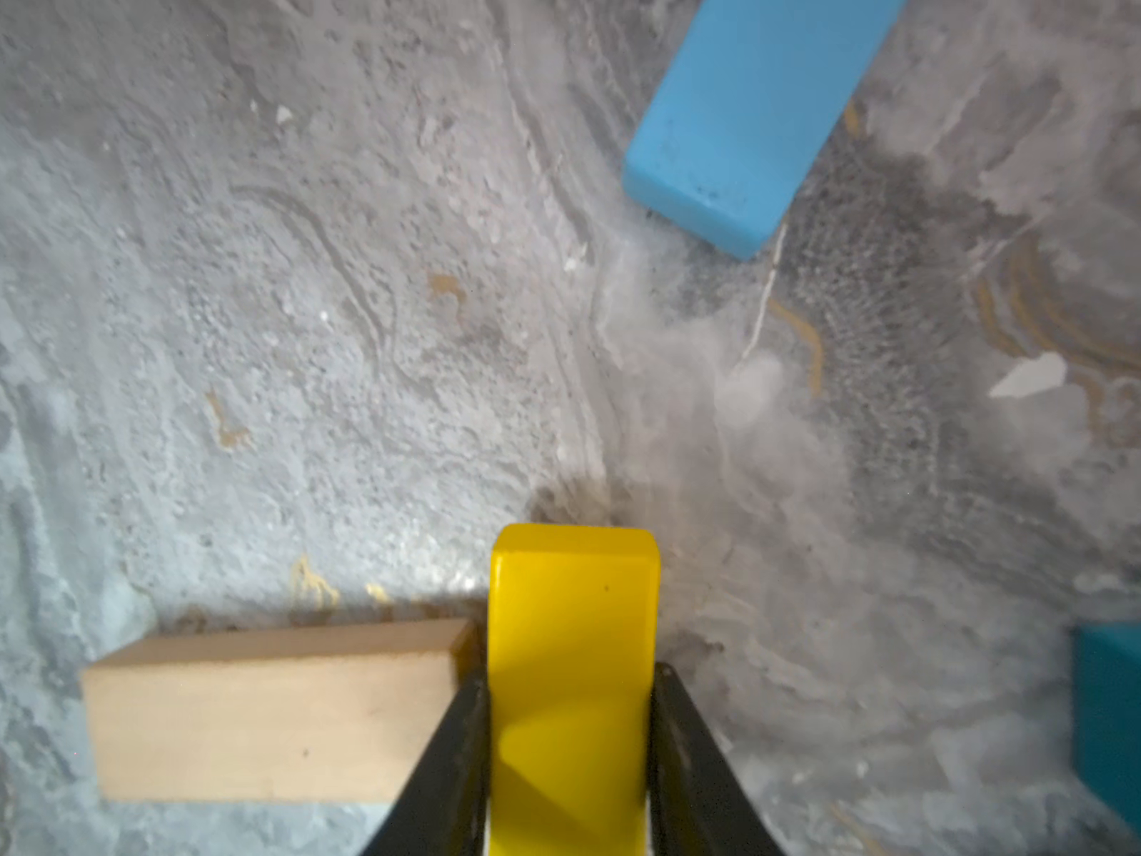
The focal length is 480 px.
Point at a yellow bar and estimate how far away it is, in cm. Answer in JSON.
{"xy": [573, 580], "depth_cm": 8.0}
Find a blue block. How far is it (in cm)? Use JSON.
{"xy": [773, 59], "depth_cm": 7.7}
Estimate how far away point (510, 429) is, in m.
0.102
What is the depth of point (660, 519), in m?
0.099
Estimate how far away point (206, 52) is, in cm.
10.6
